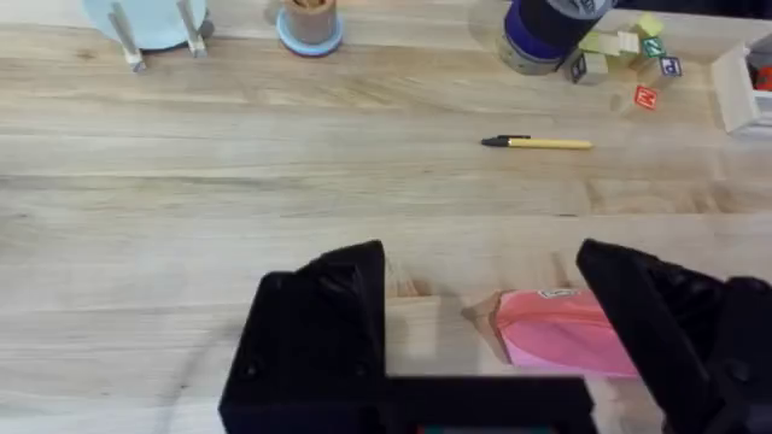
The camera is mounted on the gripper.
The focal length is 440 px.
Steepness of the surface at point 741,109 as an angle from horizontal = 87 deg
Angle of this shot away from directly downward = 19 deg
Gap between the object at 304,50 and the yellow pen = 8in
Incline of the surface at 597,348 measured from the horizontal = 63 deg
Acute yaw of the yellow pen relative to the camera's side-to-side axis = 4 deg
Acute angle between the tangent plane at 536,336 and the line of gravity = 23 deg
